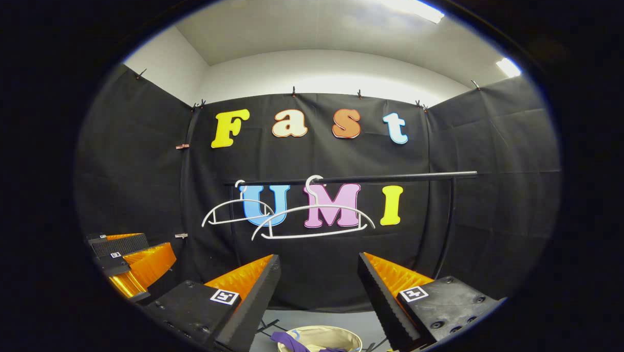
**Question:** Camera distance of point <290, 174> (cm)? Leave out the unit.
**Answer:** 96.8

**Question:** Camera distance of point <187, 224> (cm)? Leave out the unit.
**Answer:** 85.8

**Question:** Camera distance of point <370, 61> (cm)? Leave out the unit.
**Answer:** 133.7

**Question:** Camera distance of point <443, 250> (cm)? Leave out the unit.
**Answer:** 22.1

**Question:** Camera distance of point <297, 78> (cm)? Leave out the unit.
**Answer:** 118.1

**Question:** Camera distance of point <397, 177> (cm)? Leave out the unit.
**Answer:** 31.8

